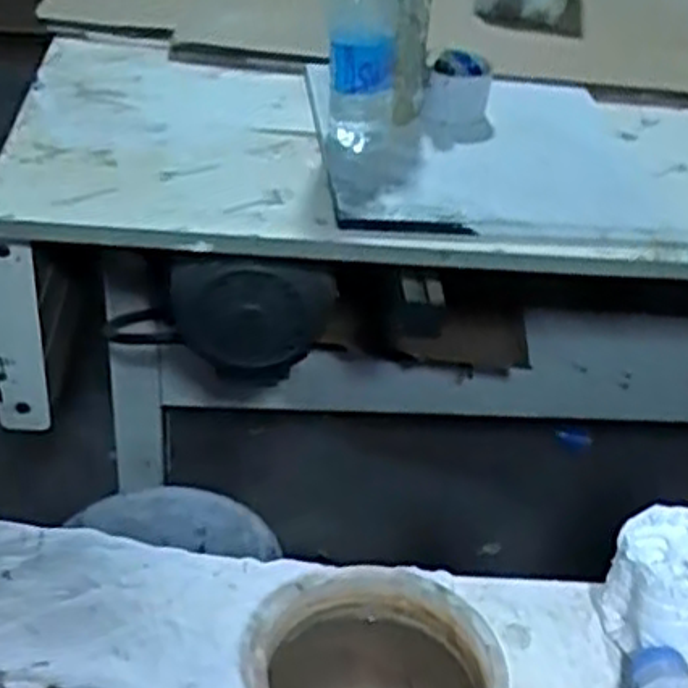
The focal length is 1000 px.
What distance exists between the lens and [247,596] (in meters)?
0.560

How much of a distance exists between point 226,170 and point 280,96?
0.179 m

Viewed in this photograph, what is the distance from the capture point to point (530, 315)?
129.3 cm

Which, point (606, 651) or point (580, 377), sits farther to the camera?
point (580, 377)

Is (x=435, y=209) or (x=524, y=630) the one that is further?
(x=435, y=209)

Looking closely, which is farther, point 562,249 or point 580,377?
point 580,377

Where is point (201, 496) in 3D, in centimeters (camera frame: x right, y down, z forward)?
(-18.7, 20.0, 129.5)

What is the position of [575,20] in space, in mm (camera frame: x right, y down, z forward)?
(324, -450, 1427)

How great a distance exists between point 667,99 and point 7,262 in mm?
821

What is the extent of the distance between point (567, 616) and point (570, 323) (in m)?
0.797

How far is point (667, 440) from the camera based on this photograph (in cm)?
199.7

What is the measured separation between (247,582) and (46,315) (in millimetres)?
557

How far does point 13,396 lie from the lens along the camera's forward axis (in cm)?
98.4

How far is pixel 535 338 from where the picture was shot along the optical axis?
4.421 feet

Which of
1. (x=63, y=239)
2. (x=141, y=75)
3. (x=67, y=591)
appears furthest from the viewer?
(x=141, y=75)

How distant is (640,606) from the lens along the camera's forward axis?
0.535 metres

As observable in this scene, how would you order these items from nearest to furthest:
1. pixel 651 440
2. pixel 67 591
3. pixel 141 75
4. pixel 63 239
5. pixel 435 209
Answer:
pixel 67 591
pixel 63 239
pixel 435 209
pixel 141 75
pixel 651 440

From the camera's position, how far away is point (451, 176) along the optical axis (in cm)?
94.9

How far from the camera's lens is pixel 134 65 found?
1069 millimetres

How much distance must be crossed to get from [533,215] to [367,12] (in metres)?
0.239

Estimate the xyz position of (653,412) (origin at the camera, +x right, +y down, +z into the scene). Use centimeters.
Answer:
(49.0, 10.9, 156.7)

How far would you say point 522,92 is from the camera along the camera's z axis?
1.115 metres

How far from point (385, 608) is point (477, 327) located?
766 millimetres
